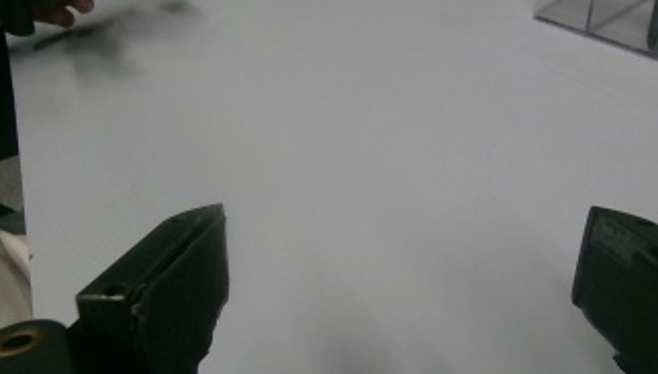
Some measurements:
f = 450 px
measured depth of the spot at (280, 139) (mm): 254
depth reading for the spot at (636, 54) (mm): 236
the spot at (370, 219) ↔ the spot at (56, 182) distance (mm): 199
